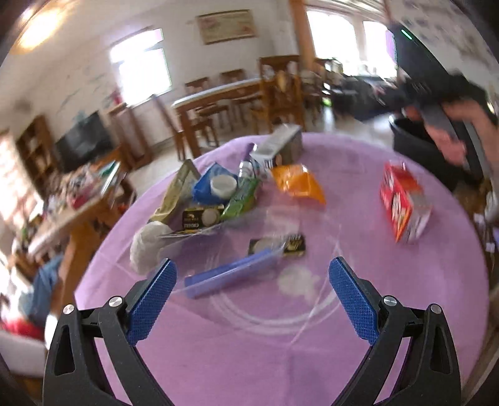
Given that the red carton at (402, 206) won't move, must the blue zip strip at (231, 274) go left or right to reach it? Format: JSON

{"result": "right"}

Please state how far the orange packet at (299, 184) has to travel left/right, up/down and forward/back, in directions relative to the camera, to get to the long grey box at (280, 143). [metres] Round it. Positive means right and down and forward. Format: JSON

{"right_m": -0.01, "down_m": -0.07, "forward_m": 0.05}

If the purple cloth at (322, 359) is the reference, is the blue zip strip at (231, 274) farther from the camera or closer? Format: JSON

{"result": "farther"}

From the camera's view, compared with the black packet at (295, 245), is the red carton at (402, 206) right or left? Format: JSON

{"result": "right"}

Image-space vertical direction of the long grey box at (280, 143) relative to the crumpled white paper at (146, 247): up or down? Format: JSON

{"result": "up"}

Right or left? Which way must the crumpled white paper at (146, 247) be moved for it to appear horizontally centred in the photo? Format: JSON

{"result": "right"}

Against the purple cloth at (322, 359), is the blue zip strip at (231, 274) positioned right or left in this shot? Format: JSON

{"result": "left"}

